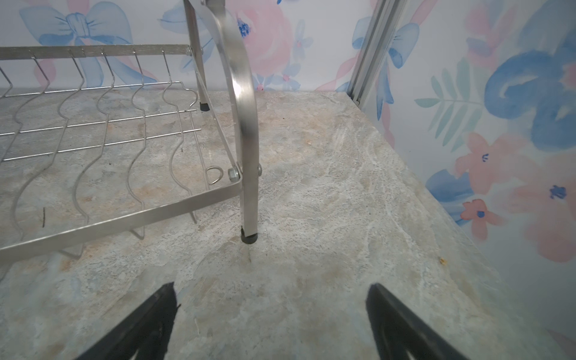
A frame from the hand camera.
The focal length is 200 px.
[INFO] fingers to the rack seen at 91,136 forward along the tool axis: 20.0 centimeters.
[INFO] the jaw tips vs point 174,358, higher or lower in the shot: Higher.
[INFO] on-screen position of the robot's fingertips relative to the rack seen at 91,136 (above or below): Below.
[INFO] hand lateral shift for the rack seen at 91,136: Left: 23.4 centimeters.
